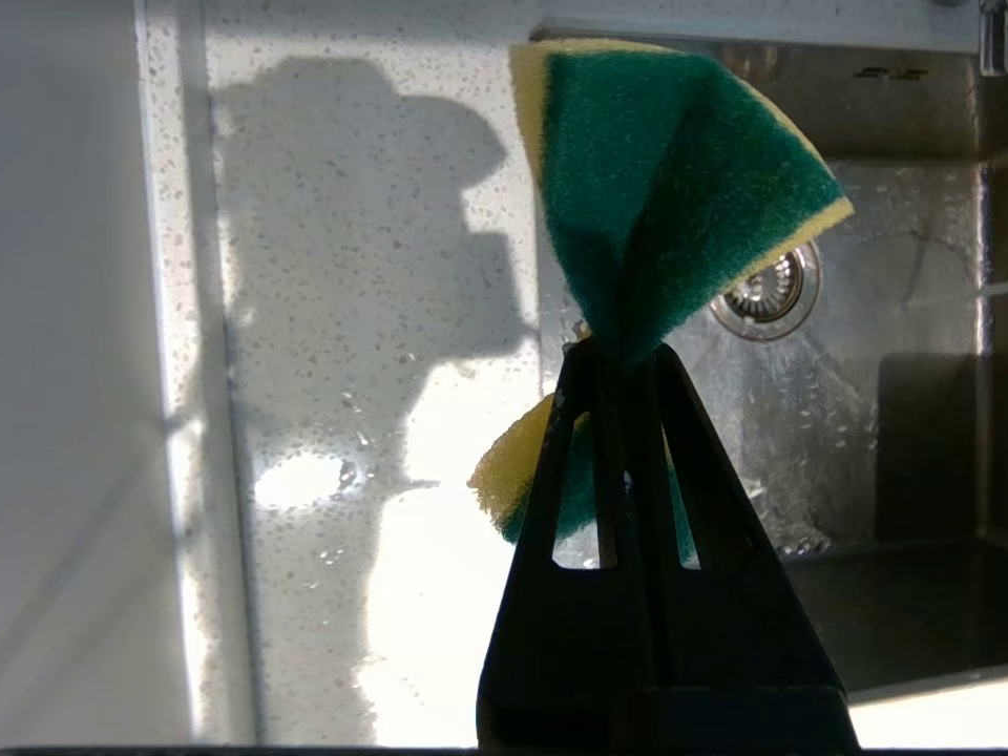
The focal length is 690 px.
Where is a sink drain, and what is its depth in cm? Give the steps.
Location: (761, 308)
Endpoints: (730, 329), (819, 271)
Size in pixels = √((819 - 730)² + (329 - 271)²) = 106 px
True size ≈ 9.8 cm
Depth = focal length × true size / size in pixels = 690 × 9.8 / 106 = 63.8 cm
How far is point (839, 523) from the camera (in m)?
0.626
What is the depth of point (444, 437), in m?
0.347
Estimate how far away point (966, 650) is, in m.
0.455
